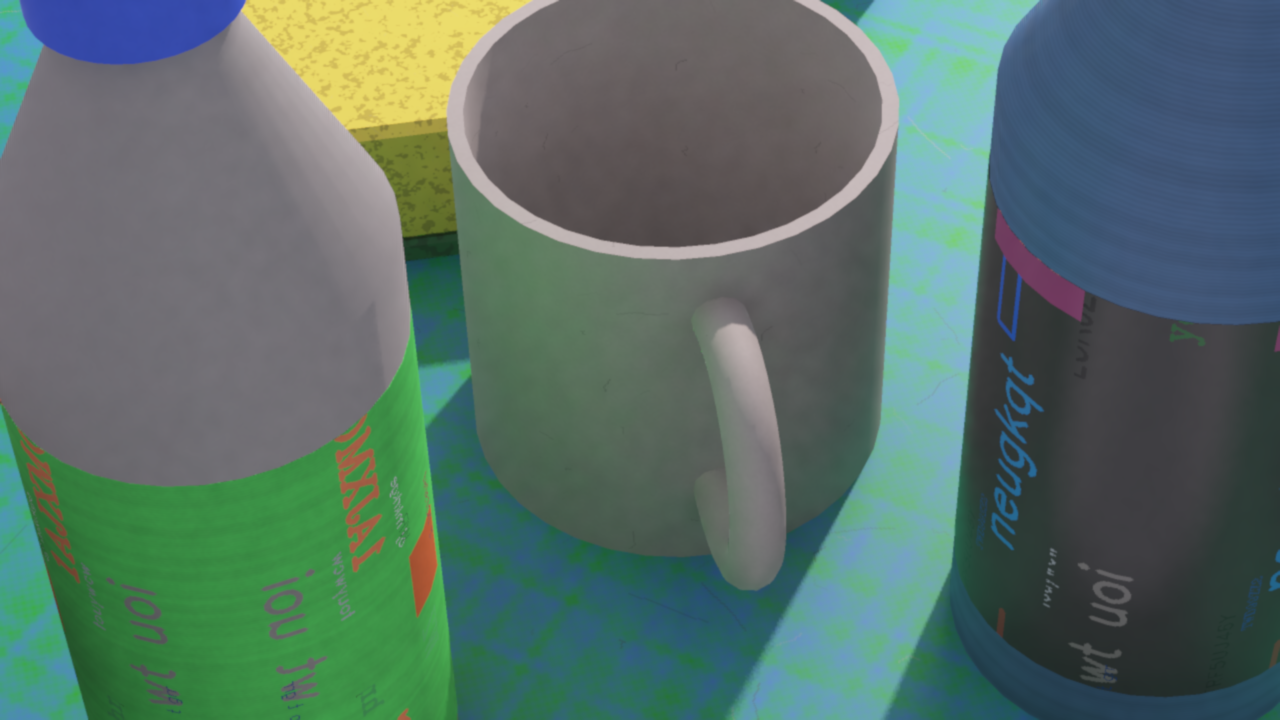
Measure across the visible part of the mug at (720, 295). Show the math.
Real span ≈ 7.9 cm
Edges: (464, 295), (887, 295)
Span in the image = 887 − 464 = 423 px
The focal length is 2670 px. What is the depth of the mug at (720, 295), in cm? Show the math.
Depth = focal length × real span / span in the image = 2670 × 7.9 / 423 = 49.9 cm
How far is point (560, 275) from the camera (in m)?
0.47
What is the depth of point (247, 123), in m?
0.36
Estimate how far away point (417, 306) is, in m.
0.56
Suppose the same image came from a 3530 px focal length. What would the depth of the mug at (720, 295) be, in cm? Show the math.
Depth = focal length × real span / span in the image = 3530 × 7.9 / 423 = 65.9 cm
